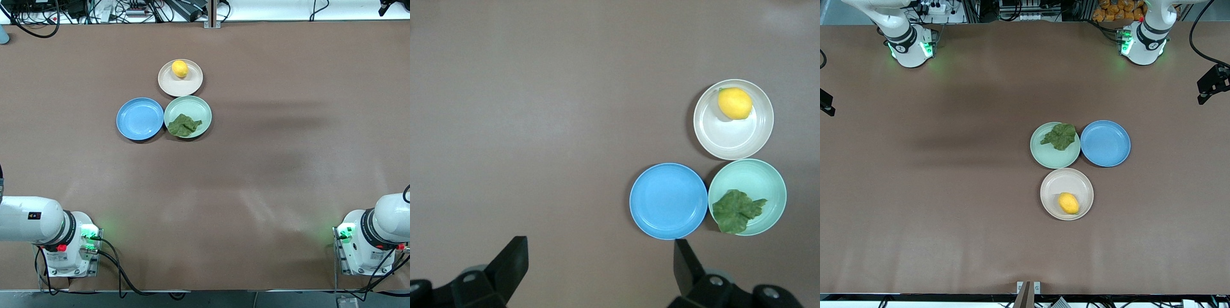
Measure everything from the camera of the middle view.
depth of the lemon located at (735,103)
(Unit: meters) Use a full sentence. The lemon located at (735,103) appears at a camera distance of 0.565 m.
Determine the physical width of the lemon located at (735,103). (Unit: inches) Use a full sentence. The true width of the lemon located at (735,103) is 2.9 in.
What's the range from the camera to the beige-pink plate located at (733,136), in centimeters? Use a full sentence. Seen from the camera, the beige-pink plate located at (733,136) lies at a depth of 62.6 cm.
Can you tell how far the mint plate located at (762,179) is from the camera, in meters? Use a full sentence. In camera coordinates, the mint plate located at (762,179) has a depth of 0.633 m.
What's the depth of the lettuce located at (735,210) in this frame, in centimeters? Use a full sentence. The lettuce located at (735,210) is at a depth of 63.3 cm.
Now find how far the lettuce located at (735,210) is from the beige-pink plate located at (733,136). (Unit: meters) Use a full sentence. The segment joining the beige-pink plate located at (733,136) and the lettuce located at (735,210) has a length of 0.189 m.
